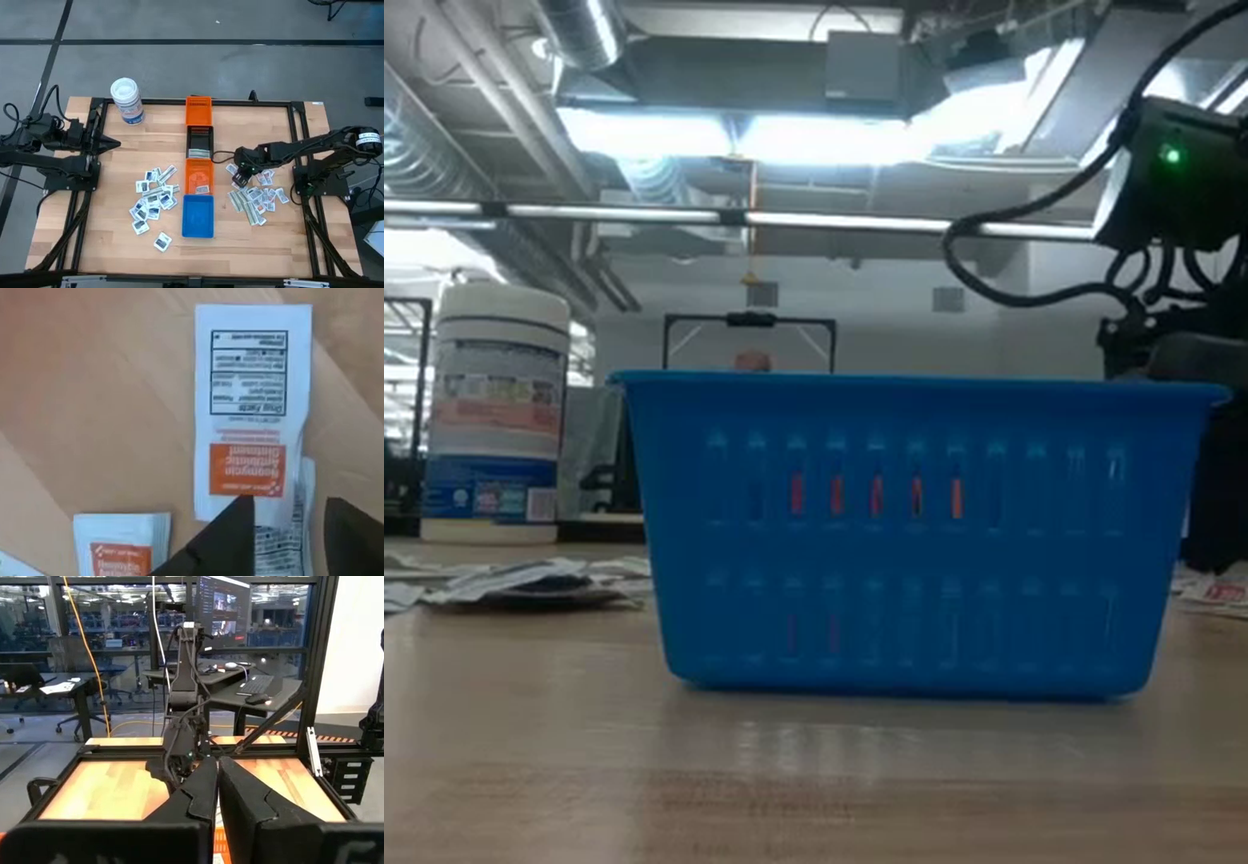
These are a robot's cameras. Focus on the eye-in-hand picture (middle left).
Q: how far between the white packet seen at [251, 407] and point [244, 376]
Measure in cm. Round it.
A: 1 centimeter
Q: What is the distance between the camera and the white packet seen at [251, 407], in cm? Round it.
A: 11 centimeters
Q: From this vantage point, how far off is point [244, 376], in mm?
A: 115 millimeters
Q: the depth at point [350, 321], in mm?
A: 107 millimeters
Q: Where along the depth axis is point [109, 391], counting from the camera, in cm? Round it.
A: 13 centimeters
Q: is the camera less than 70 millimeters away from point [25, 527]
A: No
